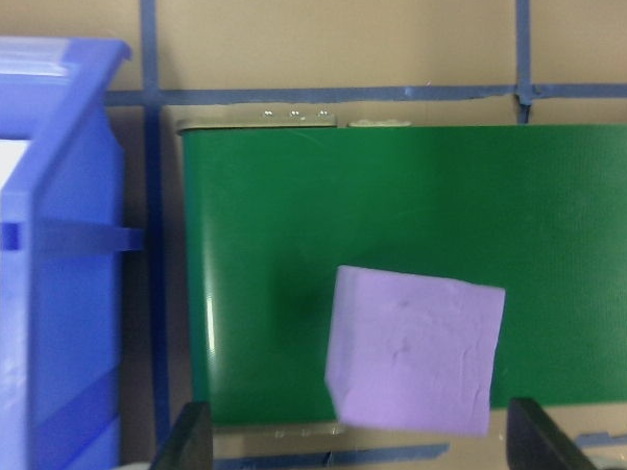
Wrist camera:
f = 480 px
Is the spot at pixel [390, 113] farther from the camera than the spot at pixel [265, 372], or is it the other way around? Answer in a sentence.
Out of the spot at pixel [390, 113] and the spot at pixel [265, 372], the one further from the camera is the spot at pixel [390, 113].

Please compute the straight-line distance between the spot at pixel [122, 176] and the spot at pixel [192, 274]. Answer in a sentence.
The distance from the spot at pixel [122, 176] to the spot at pixel [192, 274] is 0.100 meters.

i need the depth for the spot at pixel [341, 141]
Answer in a sentence.
Relative to the camera, the spot at pixel [341, 141] sits at a depth of 0.243 meters.

Who's closer to the camera, the spot at pixel [192, 274] or the spot at pixel [122, 176]? Answer in a sentence.
Of the spot at pixel [192, 274] and the spot at pixel [122, 176], the shallower in depth is the spot at pixel [192, 274].

Estimate how far from the lens the spot at pixel [420, 435] is. Answer in a sentence.
The spot at pixel [420, 435] appears at a camera distance of 0.319 meters.

Estimate how far from the lens the spot at pixel [469, 438] is. Answer in a sentence.
From where the picture was taken, the spot at pixel [469, 438] is about 0.320 meters away.

From the spot at pixel [469, 438], how far is the spot at pixel [341, 141]? Answer in a sentence.
A string stretched from the spot at pixel [469, 438] to the spot at pixel [341, 141] would measure 0.218 meters.

what is distance between the spot at pixel [265, 372] and the spot at pixel [420, 435]
Answer in a sentence.
The spot at pixel [420, 435] lies at a distance from the spot at pixel [265, 372] of about 0.137 meters.

